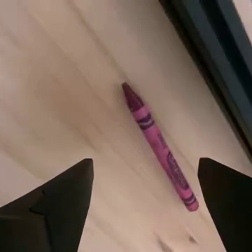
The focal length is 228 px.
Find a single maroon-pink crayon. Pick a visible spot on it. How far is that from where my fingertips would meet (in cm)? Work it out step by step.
Where the fingertips would meet: pixel (149, 166), depth ~ 10.9 cm
Single maroon-pink crayon: pixel (158, 143), depth ~ 11.2 cm
Forward = object depth - fingertip depth = 11.2 - 10.9 = 0.3 cm
Right of the fingertips ~ 0.5 cm
Down from the fingertips ~ -1.1 cm
Distance = sqrt(forward**2 + right**2 + down**2) = sqrt(0.3**2 + 0.5**2 + (-1.1)**2) = 1.2 cm
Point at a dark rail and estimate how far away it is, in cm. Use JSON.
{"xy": [220, 91], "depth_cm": 12.2}
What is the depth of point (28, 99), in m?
0.11
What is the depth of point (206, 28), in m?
0.10
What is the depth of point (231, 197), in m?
0.08
